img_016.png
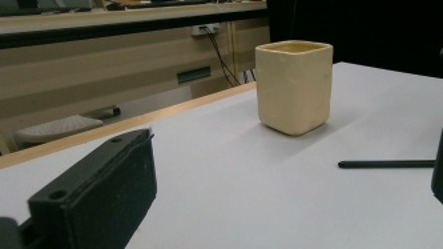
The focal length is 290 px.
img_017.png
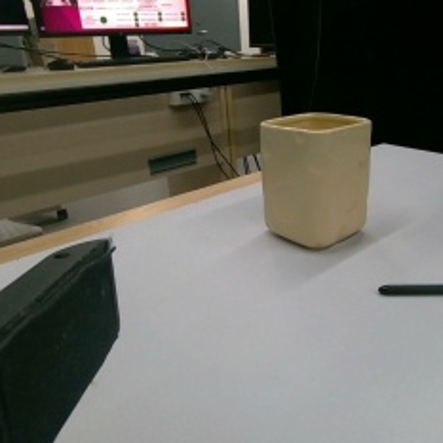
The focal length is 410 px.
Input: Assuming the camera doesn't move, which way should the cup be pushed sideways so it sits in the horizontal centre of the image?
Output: left
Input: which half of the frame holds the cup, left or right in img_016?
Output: right
